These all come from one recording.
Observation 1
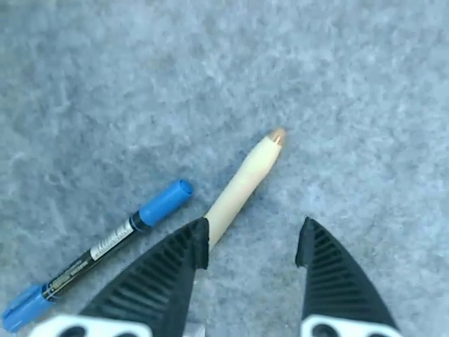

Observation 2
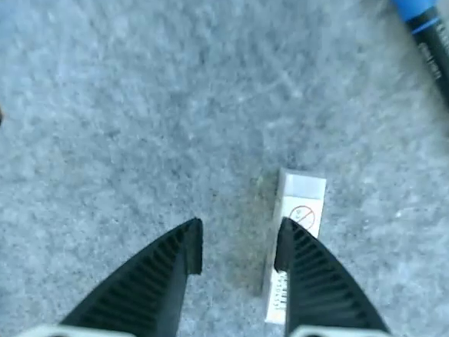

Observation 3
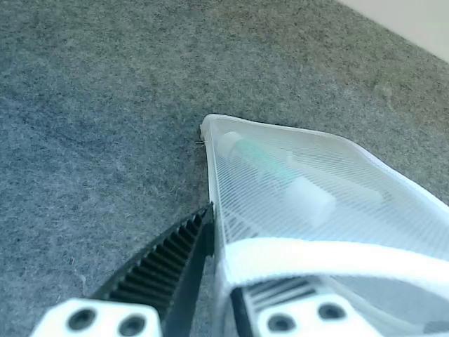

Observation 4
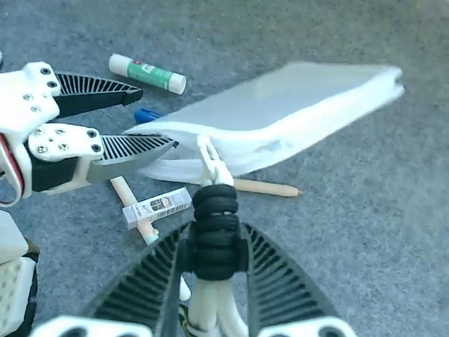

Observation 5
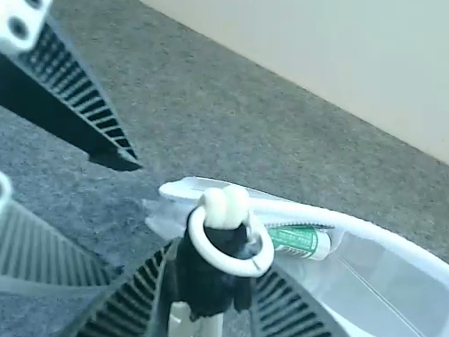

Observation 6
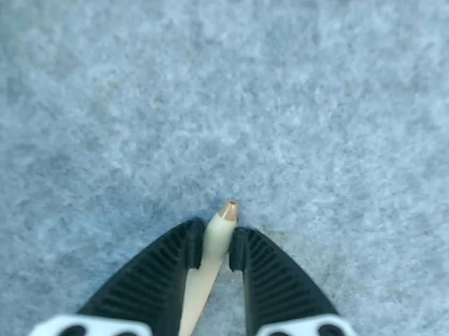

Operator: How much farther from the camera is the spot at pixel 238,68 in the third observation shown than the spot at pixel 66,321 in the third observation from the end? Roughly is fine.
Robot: 0.26 metres.
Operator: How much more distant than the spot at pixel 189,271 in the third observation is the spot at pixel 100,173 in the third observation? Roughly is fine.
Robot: 0.15 metres.
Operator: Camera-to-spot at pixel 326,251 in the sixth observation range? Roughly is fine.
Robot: 0.12 metres.
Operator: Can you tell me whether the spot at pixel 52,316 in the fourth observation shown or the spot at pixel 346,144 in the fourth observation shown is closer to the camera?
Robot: The spot at pixel 52,316 in the fourth observation shown.
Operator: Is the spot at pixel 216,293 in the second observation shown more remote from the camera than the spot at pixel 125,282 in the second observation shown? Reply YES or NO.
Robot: YES.
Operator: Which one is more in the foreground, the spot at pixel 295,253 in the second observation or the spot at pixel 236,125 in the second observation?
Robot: The spot at pixel 295,253 in the second observation.
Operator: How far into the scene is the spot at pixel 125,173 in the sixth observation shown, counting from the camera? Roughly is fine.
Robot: 0.11 metres.
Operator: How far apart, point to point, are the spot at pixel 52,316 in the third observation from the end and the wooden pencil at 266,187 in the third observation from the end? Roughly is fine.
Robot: 0.22 metres.
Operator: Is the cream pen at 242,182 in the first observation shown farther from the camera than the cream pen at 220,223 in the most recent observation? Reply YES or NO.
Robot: YES.
